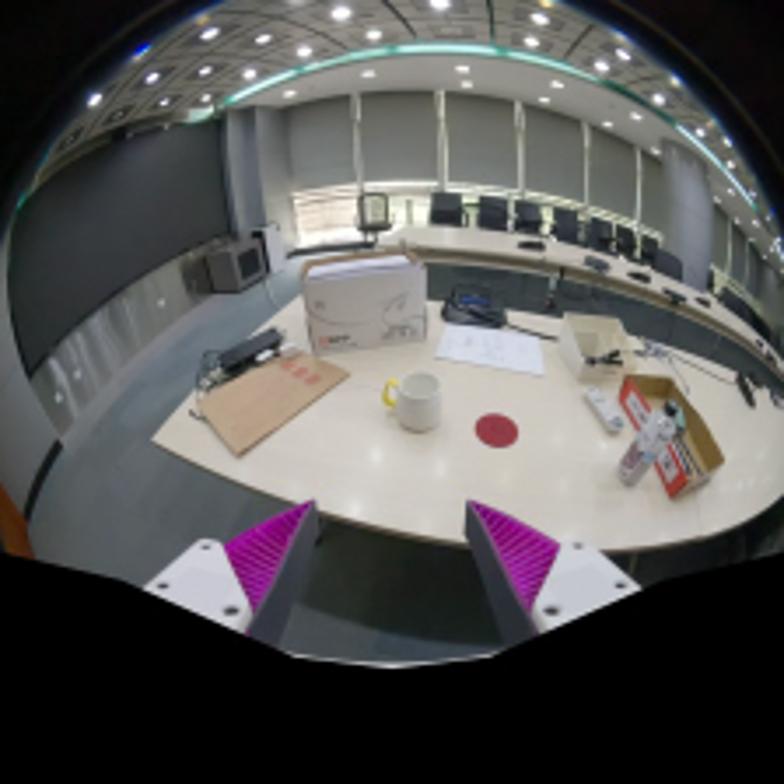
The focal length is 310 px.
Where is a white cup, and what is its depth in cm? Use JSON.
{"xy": [421, 386], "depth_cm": 62.3}
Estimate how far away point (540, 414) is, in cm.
61.9
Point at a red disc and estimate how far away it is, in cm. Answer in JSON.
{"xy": [495, 432], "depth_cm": 58.8}
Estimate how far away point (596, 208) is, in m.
3.91
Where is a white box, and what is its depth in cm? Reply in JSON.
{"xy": [369, 299], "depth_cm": 75.0}
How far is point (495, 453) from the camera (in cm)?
54.8
